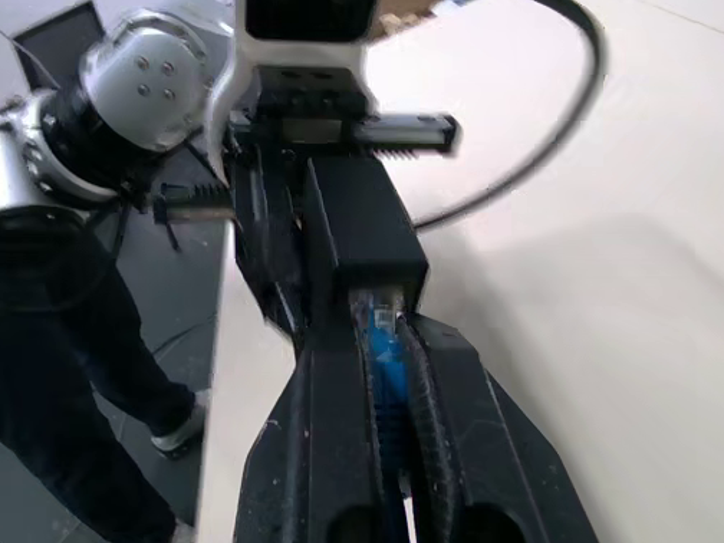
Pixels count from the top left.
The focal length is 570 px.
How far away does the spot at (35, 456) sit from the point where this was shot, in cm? about 79.3 centimetres
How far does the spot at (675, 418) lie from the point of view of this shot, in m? about 0.220 metres
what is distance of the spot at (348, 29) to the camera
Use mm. about 159 millimetres
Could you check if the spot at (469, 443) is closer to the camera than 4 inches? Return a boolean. true
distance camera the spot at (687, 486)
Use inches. about 8.0 inches
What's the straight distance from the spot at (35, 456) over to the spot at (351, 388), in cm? about 90.7 centimetres
